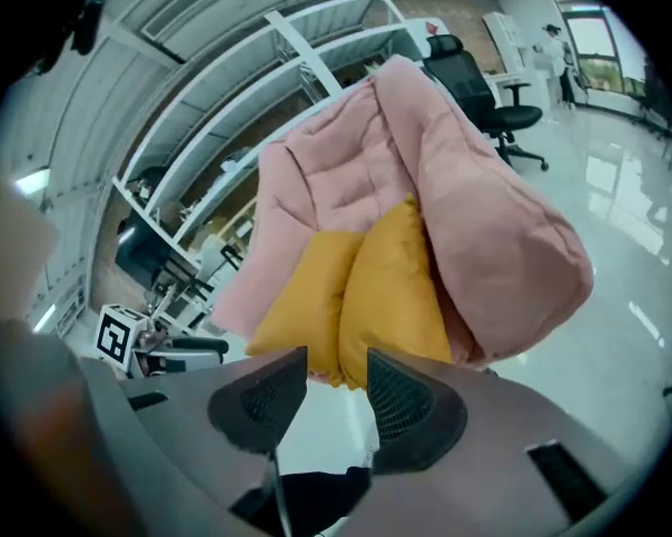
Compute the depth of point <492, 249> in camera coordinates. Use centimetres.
12.2 cm
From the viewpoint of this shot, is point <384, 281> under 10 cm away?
no
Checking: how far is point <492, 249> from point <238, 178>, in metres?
1.866 m
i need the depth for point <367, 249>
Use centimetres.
31.4 cm
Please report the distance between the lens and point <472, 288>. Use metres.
0.158 m
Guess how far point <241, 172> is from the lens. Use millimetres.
1276 mm
